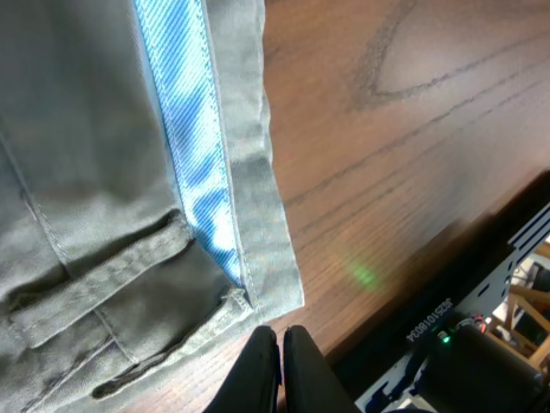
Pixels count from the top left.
[request] Which one is farther, camera-wise: the spot at (428, 193) or the spot at (129, 160)?
[reply] the spot at (428, 193)
[request] Say the depth of the spot at (28, 369).
[reply] 9.8 centimetres
[request] Is it the spot at (55, 133) or the spot at (457, 217) that's closer to the camera?
[reply] the spot at (55, 133)
